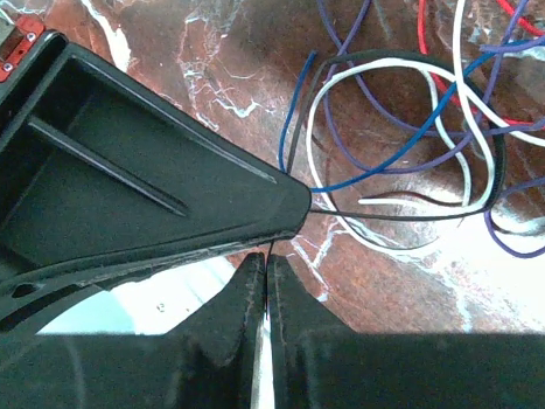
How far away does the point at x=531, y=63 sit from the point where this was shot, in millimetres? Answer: 144 millimetres.
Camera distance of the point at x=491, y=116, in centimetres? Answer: 15.6 centimetres.
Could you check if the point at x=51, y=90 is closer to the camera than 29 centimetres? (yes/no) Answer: Yes.
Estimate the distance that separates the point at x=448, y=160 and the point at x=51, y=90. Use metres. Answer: 0.134 metres.
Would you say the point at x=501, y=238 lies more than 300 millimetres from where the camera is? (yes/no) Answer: No.
